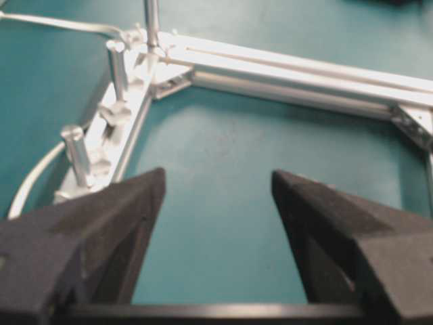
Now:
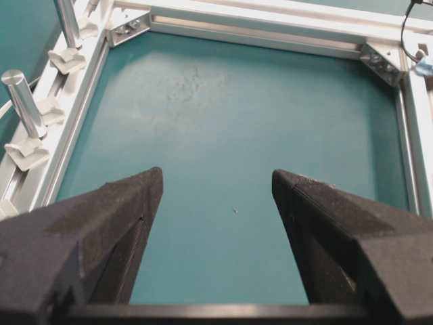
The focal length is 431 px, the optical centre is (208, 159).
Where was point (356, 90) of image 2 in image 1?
[387, 150]
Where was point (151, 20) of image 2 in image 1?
[193, 76]
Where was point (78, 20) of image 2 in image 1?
[128, 75]
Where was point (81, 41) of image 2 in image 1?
[129, 95]
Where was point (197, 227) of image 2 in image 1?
[232, 280]
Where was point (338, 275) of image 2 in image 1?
on the gripper
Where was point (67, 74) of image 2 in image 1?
[114, 126]
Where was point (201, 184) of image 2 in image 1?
[236, 237]
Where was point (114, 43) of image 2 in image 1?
[157, 96]
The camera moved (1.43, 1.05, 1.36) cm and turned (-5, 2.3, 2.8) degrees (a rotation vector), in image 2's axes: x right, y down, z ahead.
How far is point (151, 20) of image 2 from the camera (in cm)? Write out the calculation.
Same point in image 1: (193, 76)
Lens distortion: small
Without the rotation = (193, 76) rotated by (5, -2.3, -2.8) degrees = (170, 37)
Shift in x = 170 − 151 = 19 px
Pixels from centre = 170 − 208 = -38 px
Depth = (focal length × move right − pixels from centre × move ahead) ÷ shift = (431 × 1.43 − (-38) × 1.36) ÷ 19 = (616.33 − (-51.68)) ÷ 19 = 668.01 ÷ 19 = 35.2 cm
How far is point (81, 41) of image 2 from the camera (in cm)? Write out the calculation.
Same point in image 1: (129, 95)
Lens distortion: small
Without the rotation = (129, 95) rotated by (5, -2.3, -2.8) degrees = (105, 60)
Shift in x = 105 − 81 = 24 px
Pixels from centre = 105 − 208 = -103 px
Depth = (focal length × move right − pixels from centre × move ahead) ÷ shift = (431 × 1.43 − (-103) × 1.36) ÷ 24 = (616.33 − (-140.08)) ÷ 24 = 756.41 ÷ 24 = 31.5 cm
